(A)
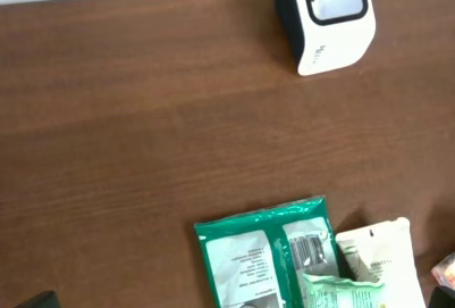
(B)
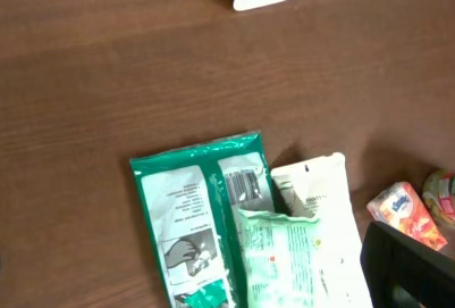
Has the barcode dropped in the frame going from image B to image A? Yes.
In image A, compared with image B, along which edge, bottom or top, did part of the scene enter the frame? Top.
